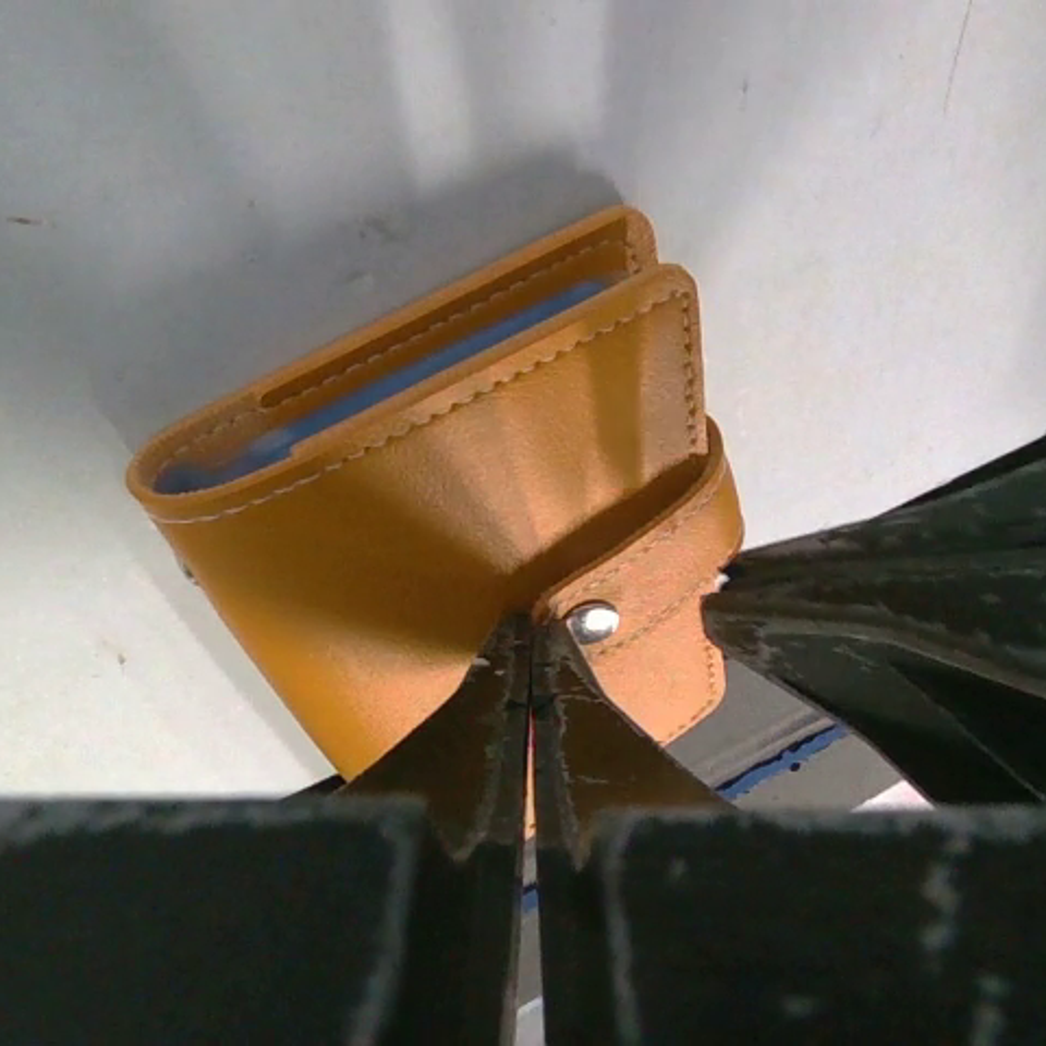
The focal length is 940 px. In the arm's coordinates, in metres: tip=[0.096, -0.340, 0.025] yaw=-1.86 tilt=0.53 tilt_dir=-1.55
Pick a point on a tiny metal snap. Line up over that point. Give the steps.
Tiny metal snap: at (591, 619)
Spot straight below the gripper: (481, 574)
Gap right in the picture ≈ 0.009 m
Gap up in the picture ≈ 0.005 m (measured in the arm's xy plane; from this camera angle, the point appears below the landing spot)
Picture right, in the arm's axes = (cos(yaw), sin(yaw)) = (cos(-1.86), sin(-1.86)) = (-0.285, -0.958)
Picture up, in the arm's axes = (-sin(yaw), cos(yaw)) = (0.958, -0.285)
Move = gap right × picture right + gap up × picture up = 0.009 × (-0.285, -0.958) + 0.005 × (0.958, -0.285) = (0.002, -0.010) m
Goal = tip + move = (0.096, -0.340) + (0.002, -0.010) = (0.098, -0.350) m
Length of the move = √(0.002² + (-0.010)²) = 0.010 m
Lined up to begin with (within 0.02 m)? 0.010 < 0.02, so yes
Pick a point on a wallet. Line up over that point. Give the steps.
Wallet: at (463, 473)
Spot straight below the gripper: (481, 574)
Gap right in the picture ≈ -0.009 m
Gap up in the picture ≈ 0.037 m
Picture right, in the arm's axes = (cos(yaw), sin(yaw)) = (cos(-1.86), sin(-1.86)) = (-0.285, -0.958)
Picture up, in the arm's axes = (-sin(yaw), cos(yaw)) = (0.958, -0.285)
Move = gap right × picture right + gap up × picture up = -0.009 × (-0.285, -0.958) + 0.037 × (0.958, -0.285) = (0.038, -0.002) m
Goal = tip + move = (0.096, -0.340) + (0.038, -0.002) = (0.134, -0.342) m
Length of the move = √(0.038² + (-0.002)²) = 0.038 m
Lined up to begin with (within 0.02 m)? 0.038 ≥ 0.02, so no
